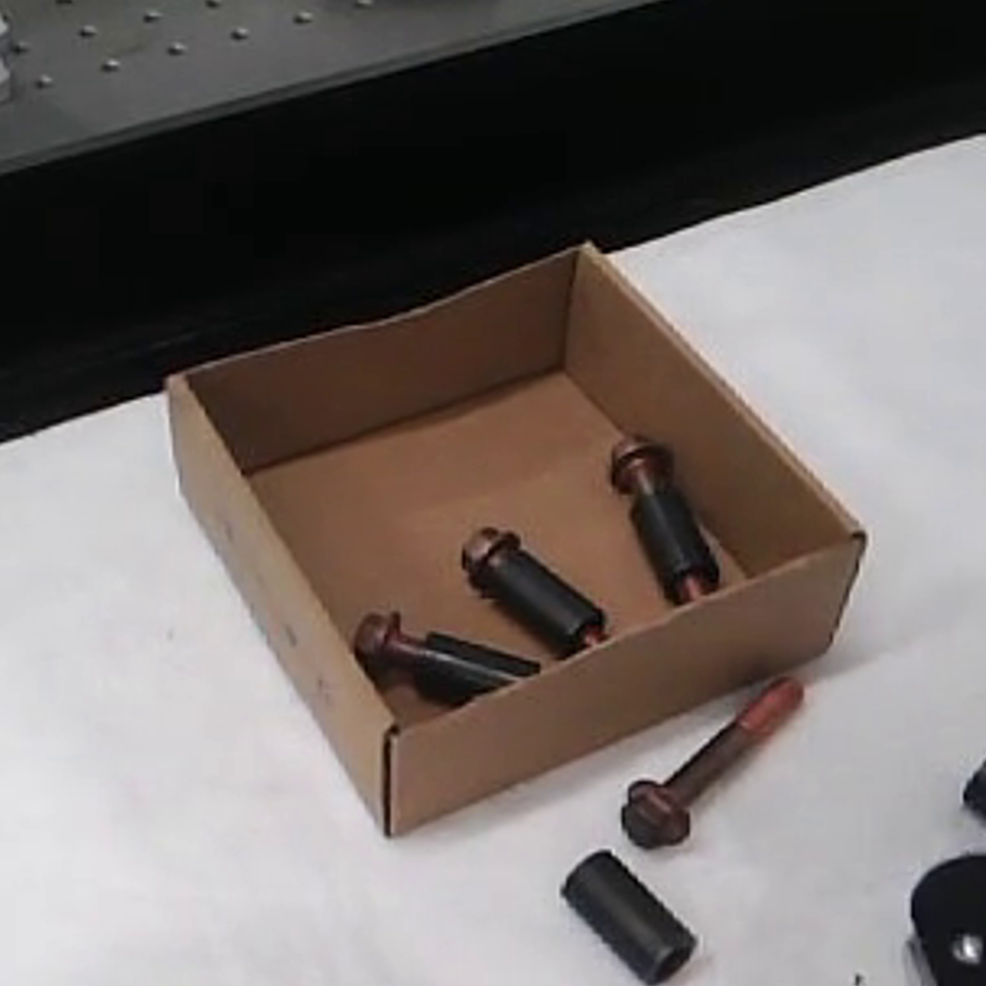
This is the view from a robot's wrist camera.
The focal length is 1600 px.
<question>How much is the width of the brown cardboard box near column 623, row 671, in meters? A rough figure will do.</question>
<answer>0.16m</answer>
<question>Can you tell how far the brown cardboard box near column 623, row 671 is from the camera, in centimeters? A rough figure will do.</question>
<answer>43cm</answer>
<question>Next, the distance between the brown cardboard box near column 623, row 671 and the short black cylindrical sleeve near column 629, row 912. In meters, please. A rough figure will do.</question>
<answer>0.07m</answer>
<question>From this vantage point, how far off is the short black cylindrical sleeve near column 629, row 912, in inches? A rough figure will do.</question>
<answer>16in</answer>
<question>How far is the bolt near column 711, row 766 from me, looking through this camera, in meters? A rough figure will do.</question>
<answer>0.44m</answer>
